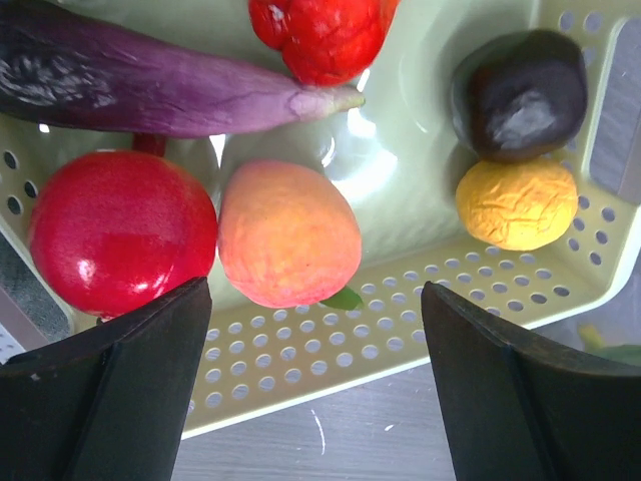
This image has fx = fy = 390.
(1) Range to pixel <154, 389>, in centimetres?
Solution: 9.9 cm
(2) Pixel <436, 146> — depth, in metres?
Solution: 0.234 m
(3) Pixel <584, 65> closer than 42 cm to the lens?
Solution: Yes
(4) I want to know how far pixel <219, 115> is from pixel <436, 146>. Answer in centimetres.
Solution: 13.1 cm
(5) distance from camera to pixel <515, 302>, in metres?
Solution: 0.230 m
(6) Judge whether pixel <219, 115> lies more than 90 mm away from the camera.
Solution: Yes
